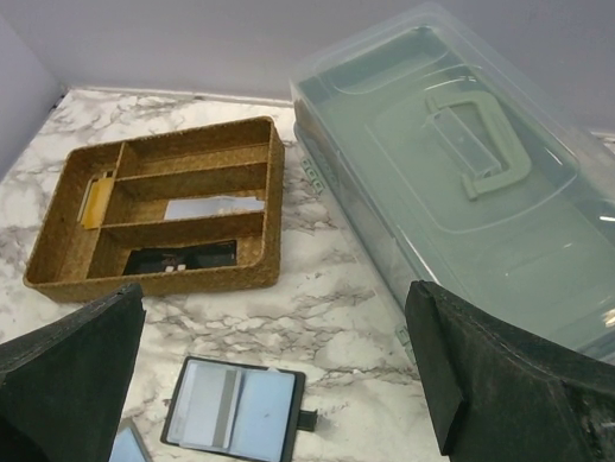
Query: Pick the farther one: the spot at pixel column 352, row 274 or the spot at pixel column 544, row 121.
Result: The spot at pixel column 352, row 274.
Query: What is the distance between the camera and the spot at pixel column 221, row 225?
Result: Approximately 63.9 centimetres.
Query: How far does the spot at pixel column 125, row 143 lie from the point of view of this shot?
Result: Approximately 73.8 centimetres.
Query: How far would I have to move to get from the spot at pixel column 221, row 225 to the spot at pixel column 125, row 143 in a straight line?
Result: Approximately 24.1 centimetres.
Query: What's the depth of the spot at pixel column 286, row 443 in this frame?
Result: Approximately 51.1 centimetres.
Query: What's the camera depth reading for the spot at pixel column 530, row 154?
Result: Approximately 38.9 centimetres.
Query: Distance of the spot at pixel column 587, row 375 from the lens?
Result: Approximately 7.4 centimetres.
